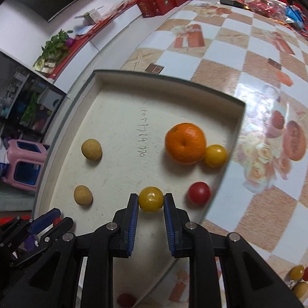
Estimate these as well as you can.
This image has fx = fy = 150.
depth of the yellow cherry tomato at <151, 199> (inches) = 4
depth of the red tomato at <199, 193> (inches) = 5
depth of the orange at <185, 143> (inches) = 5
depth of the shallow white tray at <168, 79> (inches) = 6
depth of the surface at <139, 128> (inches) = 7
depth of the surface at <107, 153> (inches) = 7
